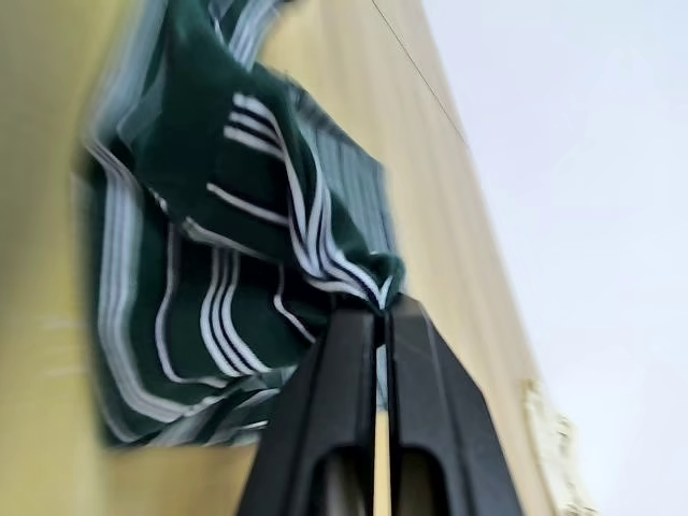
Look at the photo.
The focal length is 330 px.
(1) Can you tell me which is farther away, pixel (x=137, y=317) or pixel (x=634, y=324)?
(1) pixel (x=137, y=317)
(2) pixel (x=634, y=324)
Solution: (2) pixel (x=634, y=324)
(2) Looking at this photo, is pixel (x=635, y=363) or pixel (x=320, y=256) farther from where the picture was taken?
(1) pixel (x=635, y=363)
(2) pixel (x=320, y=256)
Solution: (1) pixel (x=635, y=363)
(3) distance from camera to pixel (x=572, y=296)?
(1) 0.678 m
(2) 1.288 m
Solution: (1) 0.678 m
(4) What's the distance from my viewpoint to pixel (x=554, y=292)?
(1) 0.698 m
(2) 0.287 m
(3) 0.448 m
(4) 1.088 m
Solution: (1) 0.698 m
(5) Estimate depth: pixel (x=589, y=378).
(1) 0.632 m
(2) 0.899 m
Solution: (1) 0.632 m
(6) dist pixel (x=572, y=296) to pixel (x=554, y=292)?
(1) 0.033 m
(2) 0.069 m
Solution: (1) 0.033 m
